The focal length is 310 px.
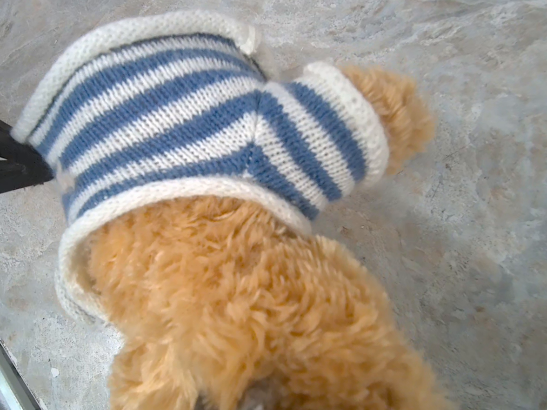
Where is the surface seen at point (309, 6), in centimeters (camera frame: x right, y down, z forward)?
(3.2, -18.4, 32.9)

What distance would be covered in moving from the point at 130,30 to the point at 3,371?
0.975 feet

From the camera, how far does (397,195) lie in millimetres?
258

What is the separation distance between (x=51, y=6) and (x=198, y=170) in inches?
17.99

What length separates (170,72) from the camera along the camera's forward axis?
0.346 ft

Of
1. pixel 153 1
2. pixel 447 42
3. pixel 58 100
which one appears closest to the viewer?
pixel 58 100

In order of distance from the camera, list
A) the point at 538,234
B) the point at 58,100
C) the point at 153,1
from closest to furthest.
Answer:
the point at 58,100, the point at 538,234, the point at 153,1

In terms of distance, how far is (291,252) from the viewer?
0.101m

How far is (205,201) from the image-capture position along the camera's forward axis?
0.098 m

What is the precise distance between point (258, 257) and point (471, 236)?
20.5 cm

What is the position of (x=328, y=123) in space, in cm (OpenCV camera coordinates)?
(1.6, -2.4, 10.6)

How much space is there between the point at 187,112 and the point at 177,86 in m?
0.010

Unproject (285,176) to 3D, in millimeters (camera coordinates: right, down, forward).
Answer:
(3, -8, 106)

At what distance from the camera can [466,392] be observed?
21.4 centimetres

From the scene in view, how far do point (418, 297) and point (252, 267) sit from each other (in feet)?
0.591

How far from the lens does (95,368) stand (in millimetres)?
232

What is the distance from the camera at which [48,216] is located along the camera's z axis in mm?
281

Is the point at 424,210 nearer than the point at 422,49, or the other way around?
the point at 424,210

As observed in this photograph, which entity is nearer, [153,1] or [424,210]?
[424,210]

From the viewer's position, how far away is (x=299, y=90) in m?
0.108

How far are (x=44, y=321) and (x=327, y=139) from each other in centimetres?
28.7

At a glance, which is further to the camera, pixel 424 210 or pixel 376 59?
pixel 376 59

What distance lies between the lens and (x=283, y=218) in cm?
10.5
